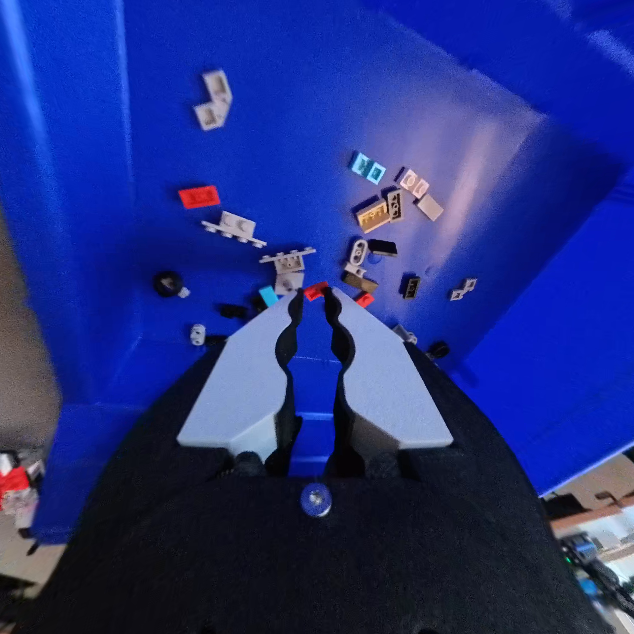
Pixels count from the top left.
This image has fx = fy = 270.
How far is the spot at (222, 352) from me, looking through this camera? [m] 0.090 metres.
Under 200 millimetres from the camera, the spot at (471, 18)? Yes.
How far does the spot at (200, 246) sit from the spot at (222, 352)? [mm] 79 millimetres.
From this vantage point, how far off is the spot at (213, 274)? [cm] 15.4 centimetres.
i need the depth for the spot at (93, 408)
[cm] 13.4 centimetres.
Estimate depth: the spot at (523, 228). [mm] 169 millimetres.
